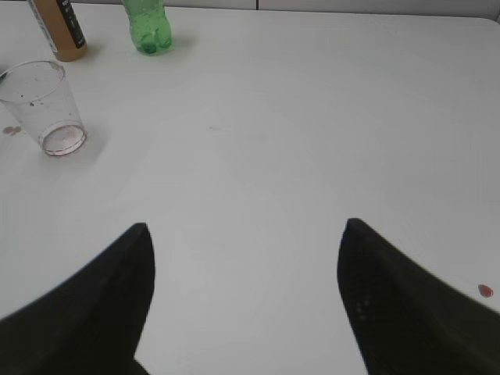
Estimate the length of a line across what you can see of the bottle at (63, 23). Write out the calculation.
True size ≈ 4.9 cm
Endpoints: (44, 33), (75, 18)
Size in the image = √((75 − 44)² + (33 − 18)²) = 34 px
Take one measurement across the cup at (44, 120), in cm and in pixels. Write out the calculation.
True size ≈ 10.5 cm
Endpoints: (24, 62), (56, 154)
Size in the image = √((56 − 24)² + (154 − 62)²) = 97 px
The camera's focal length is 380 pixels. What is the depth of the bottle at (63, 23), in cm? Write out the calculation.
Depth = focal length × true size ÷ size in the image = 380 × 4.9 ÷ 34 = 54.8 cm
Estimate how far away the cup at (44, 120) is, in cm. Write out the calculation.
Depth = focal length × true size ÷ size in the image = 380 × 10.5 ÷ 97 = 41.1 cm
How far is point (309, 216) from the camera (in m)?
0.393
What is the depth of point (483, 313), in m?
0.073
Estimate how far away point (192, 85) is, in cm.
53.4
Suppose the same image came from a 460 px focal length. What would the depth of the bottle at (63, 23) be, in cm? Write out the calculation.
Depth = focal length × true size ÷ size in the image = 460 × 4.9 ÷ 34 = 66.3 cm
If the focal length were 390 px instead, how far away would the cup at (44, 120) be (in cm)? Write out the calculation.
Depth = focal length × true size ÷ size in the image = 390 × 10.5 ÷ 97 = 42.2 cm
